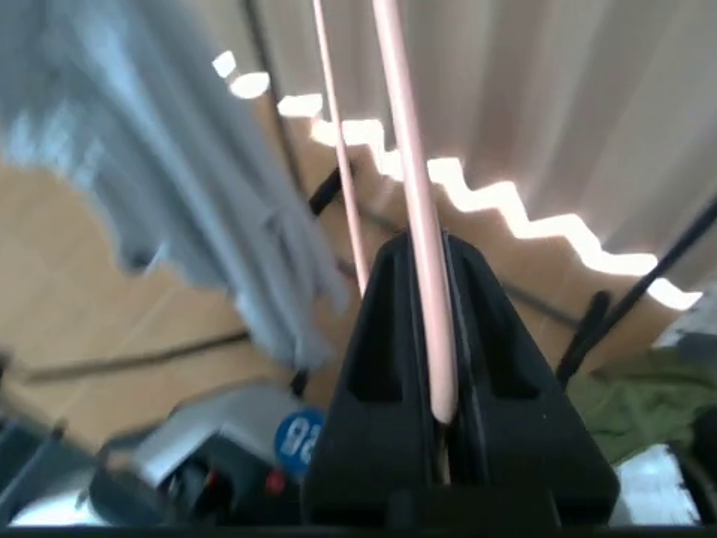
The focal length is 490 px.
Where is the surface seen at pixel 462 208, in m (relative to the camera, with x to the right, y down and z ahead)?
(0.256, -0.147, 1.175)

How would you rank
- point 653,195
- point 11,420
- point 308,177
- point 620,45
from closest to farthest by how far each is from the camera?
point 11,420 < point 620,45 < point 653,195 < point 308,177

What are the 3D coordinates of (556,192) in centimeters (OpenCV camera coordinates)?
(46.7, -18.1, 111.7)

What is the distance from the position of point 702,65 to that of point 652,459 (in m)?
0.606

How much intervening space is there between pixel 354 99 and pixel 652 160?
2.219ft

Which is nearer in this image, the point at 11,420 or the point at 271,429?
the point at 11,420

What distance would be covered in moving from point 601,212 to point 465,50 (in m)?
0.492

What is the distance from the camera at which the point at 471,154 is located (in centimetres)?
114.5

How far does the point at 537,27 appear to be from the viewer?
0.802 m

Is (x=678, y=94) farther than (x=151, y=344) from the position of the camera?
No

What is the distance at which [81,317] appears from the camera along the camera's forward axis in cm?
116.9

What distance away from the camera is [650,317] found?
1.007m

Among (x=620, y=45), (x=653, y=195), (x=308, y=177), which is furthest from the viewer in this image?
(x=308, y=177)

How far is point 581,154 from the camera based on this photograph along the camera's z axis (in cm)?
99.3

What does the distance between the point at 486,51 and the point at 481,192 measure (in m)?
0.378

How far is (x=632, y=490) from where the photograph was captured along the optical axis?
1.890ft

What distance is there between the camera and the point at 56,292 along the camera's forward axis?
1205mm

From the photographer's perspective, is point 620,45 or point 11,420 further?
point 620,45

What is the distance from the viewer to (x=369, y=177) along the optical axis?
48.98 inches

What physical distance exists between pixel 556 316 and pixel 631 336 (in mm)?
159

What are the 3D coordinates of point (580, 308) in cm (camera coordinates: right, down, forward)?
(48.9, 8.7, 103.9)

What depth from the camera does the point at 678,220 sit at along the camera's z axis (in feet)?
3.294

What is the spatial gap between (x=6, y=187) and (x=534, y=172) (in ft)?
4.456
